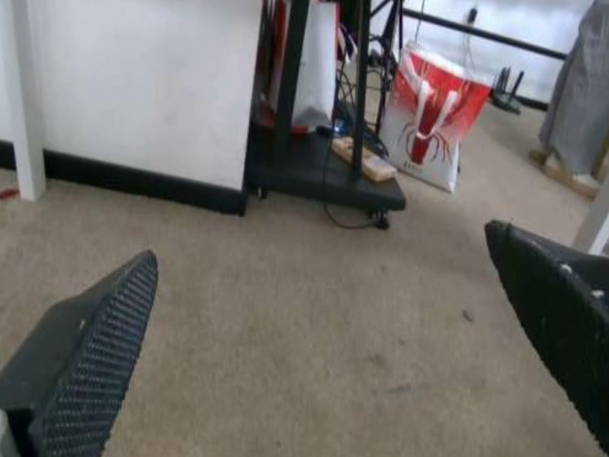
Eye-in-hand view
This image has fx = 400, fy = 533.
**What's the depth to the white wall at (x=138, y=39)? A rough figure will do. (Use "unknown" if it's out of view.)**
roughly 0.75 m

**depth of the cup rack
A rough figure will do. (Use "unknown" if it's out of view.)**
unknown

